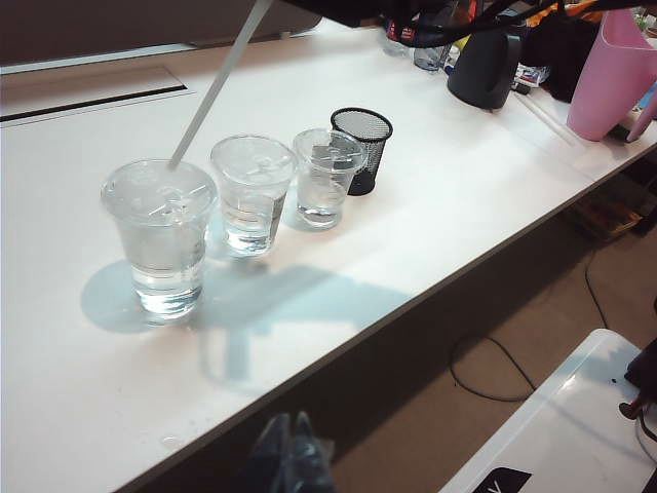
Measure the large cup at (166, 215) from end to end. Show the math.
True size ≈ 15.3 cm
Edge pixels: (146, 160), (197, 298)
Size in pixels = √((197 − 146)² + (298 − 160)²) = 147 px
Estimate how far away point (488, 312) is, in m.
1.641
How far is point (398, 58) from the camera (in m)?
1.143
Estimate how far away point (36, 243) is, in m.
0.530
